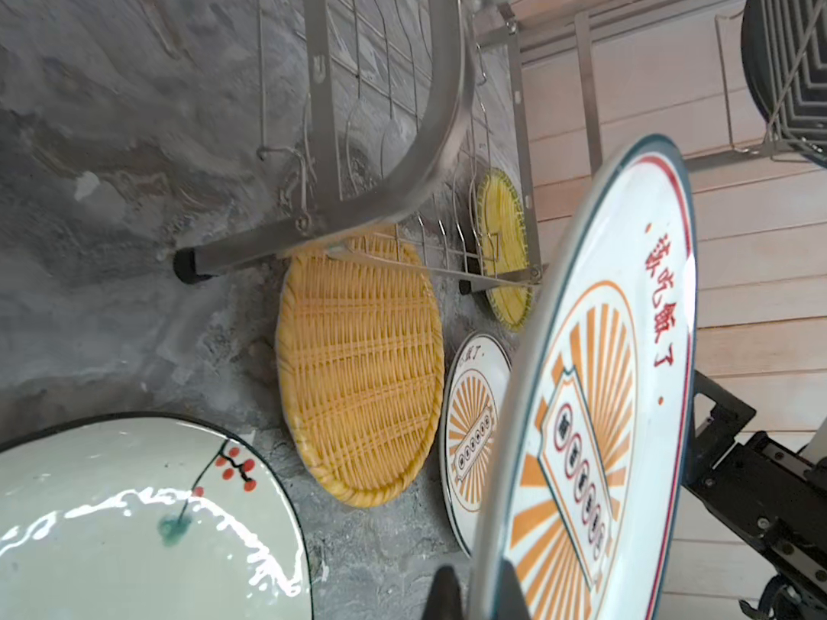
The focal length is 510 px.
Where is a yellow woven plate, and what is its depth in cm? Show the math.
Position in the image: (358, 336)
Opposite edges: (339, 499), (374, 266)
Apparent size = √((374 - 339)² + (499 - 266)²) = 236 px
True size ≈ 14.3 cm
Distance = focal length · true size / apparent size = 510 · 14.3 / 236 = 30.9 cm
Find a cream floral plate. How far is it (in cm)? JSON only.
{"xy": [78, 597], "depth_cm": 17.8}
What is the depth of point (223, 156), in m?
0.265
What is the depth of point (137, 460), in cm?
19.5
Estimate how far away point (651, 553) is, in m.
0.210
